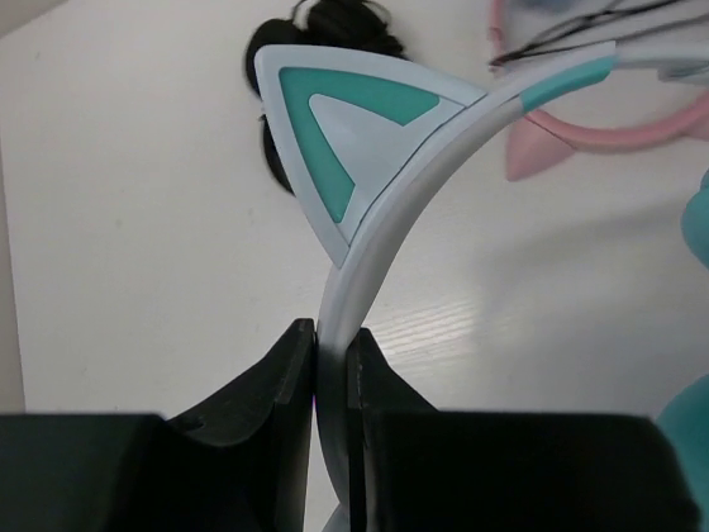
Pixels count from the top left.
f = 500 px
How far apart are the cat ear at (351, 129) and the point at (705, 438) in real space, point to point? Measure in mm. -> Best guess: 161 mm.
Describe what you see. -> A black gripper holds a white and teal cat-ear headband above a white surface, with a pink cat-ear item and a black item lying behind it.
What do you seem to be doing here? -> Picking up or moving a cat-ear headband.
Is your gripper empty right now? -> No, it isn't.
